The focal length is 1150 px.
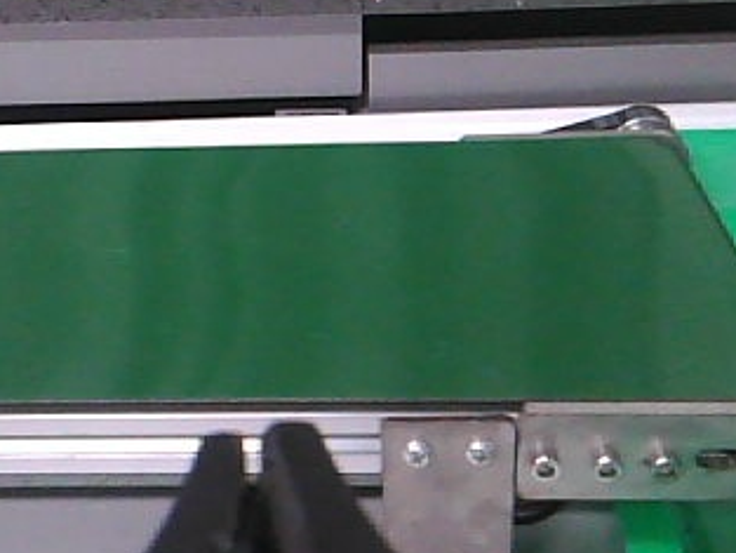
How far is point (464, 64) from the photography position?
2.018 ft

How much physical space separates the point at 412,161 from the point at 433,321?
98 millimetres

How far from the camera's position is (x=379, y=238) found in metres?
0.368

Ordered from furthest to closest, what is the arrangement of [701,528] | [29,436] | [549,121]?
1. [549,121]
2. [701,528]
3. [29,436]

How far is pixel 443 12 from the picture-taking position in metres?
0.578

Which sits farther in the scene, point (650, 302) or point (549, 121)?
point (549, 121)

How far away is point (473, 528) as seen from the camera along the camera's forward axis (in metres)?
0.313

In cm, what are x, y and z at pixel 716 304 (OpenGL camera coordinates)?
(9.6, -0.7, -33.6)

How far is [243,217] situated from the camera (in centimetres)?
38.0

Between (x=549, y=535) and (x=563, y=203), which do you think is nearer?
(x=549, y=535)

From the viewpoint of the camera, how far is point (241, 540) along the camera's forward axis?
0.091 metres

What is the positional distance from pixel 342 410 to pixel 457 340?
4.2 cm

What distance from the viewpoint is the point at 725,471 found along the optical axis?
0.987ft

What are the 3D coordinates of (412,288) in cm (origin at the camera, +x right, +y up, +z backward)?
(1.3, -0.3, -34.4)

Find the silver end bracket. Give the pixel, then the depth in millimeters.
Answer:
(678, 462), 298 millimeters

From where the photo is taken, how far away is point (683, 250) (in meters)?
0.362

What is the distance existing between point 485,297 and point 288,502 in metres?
0.247

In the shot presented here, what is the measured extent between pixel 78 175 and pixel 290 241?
9.1cm
